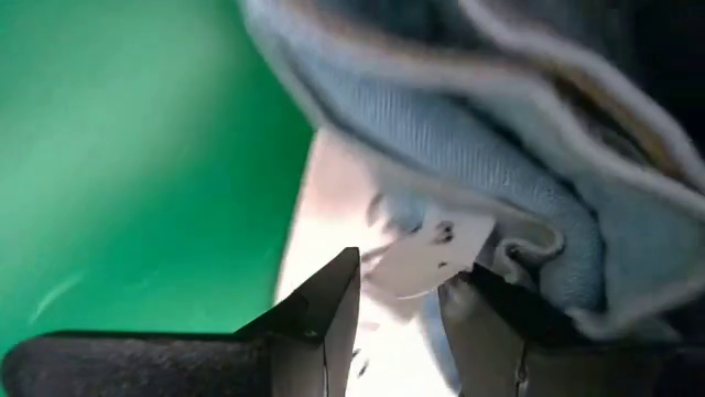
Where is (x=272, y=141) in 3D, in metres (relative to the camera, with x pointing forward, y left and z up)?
(0.121, 0.028, 0.020)

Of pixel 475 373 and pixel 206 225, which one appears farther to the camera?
pixel 206 225

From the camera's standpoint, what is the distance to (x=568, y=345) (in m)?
0.053

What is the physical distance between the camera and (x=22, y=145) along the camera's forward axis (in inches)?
3.93

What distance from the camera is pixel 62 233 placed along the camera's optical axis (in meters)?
0.106

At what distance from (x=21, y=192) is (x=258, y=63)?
0.078 meters

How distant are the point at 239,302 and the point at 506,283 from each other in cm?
9.2

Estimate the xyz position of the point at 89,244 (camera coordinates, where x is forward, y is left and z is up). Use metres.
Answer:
(0.109, 0.082, -0.013)

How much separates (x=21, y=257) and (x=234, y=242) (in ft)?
0.197

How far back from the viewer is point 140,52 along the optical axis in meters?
0.104

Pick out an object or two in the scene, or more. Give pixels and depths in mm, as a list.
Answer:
- white tag (429, 248): 100 mm

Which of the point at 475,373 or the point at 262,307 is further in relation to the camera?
the point at 262,307

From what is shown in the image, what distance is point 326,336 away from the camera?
0.061 m

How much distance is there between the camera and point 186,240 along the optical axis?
11.8 cm

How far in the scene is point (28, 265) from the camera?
0.345 ft

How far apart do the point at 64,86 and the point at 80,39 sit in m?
0.014

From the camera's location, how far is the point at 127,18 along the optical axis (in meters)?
0.101
